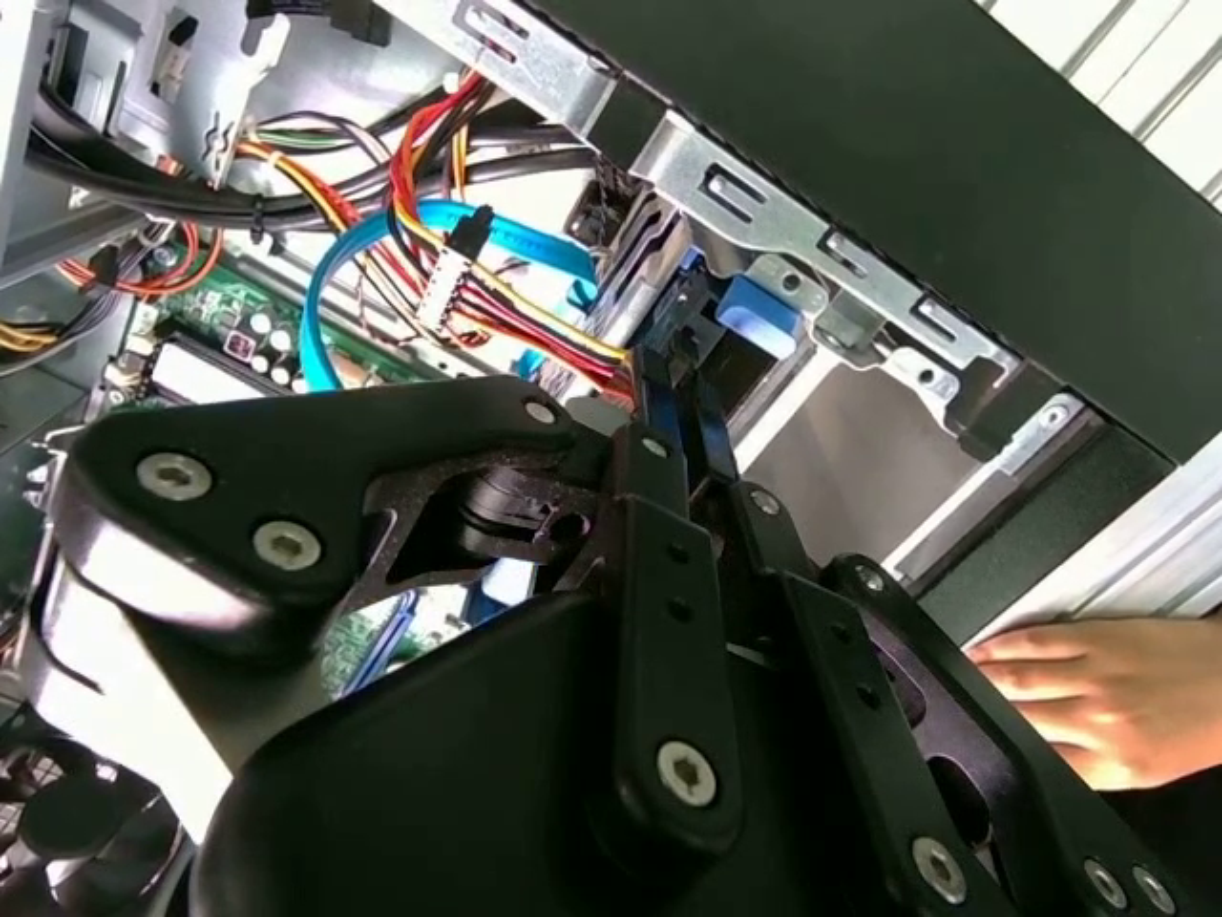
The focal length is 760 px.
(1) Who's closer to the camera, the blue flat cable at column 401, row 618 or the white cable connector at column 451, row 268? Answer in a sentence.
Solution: In the comparison between the blue flat cable at column 401, row 618 and the white cable connector at column 451, row 268, the closer to the camera is the white cable connector.
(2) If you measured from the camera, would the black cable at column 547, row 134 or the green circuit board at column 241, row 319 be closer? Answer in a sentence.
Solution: For the black cable at column 547, row 134 versus the green circuit board at column 241, row 319, closer to the camera is the black cable.
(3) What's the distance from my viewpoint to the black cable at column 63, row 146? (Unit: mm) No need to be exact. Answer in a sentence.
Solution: The black cable at column 63, row 146 lies at roughly 193 mm from the camera.
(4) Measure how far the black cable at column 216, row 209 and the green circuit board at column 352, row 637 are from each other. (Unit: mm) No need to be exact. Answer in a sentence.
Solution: Measured in 3D, the distance from the black cable at column 216, row 209 to the green circuit board at column 352, row 637 is 237 mm.
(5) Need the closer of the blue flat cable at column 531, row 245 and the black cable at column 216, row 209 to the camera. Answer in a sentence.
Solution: Between the black cable at column 216, row 209 and the blue flat cable at column 531, row 245, the nearer to the camera turns out to be the blue flat cable.
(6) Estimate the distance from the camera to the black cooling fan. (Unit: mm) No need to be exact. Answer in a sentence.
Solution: From the look of it, the black cooling fan is 321 mm from the camera.
